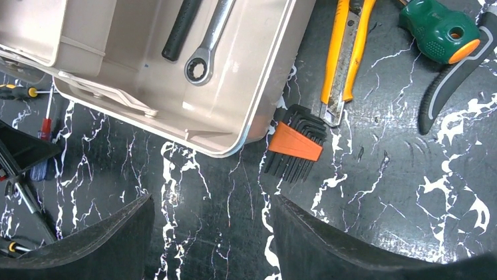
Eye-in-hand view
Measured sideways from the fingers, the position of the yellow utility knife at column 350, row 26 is 13.3 cm to the right.
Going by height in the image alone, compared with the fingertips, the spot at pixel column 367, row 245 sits lower.
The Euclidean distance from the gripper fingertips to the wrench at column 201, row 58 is 22.2 cm.
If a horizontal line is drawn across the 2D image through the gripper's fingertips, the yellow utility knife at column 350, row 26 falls above it.
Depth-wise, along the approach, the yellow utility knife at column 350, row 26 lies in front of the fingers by 17.8 cm.
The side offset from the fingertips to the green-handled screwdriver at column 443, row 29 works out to 18.2 cm to the right.
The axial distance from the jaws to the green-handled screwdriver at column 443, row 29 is 13.1 cm.
